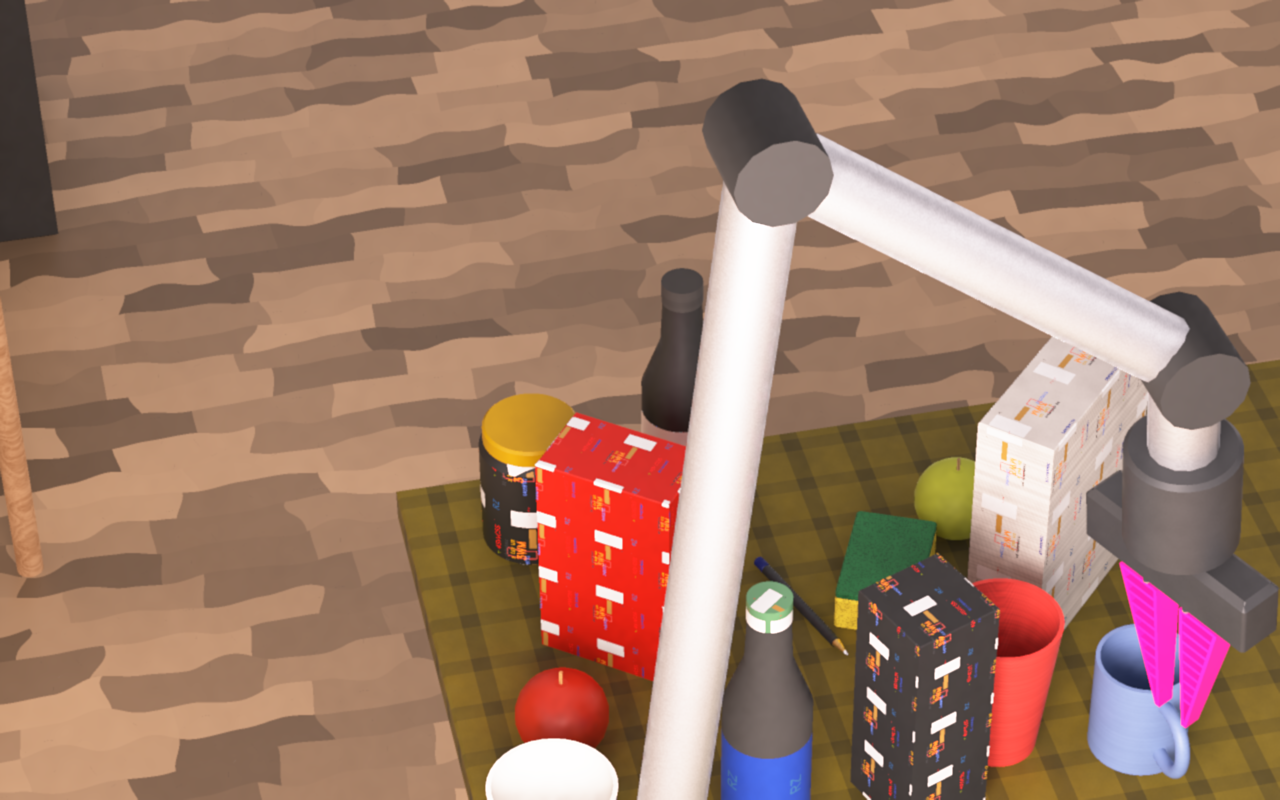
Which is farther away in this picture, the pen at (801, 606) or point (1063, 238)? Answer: Point (1063, 238).
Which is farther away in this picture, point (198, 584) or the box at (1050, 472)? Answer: Point (198, 584).
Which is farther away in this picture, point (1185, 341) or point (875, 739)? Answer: Point (875, 739).
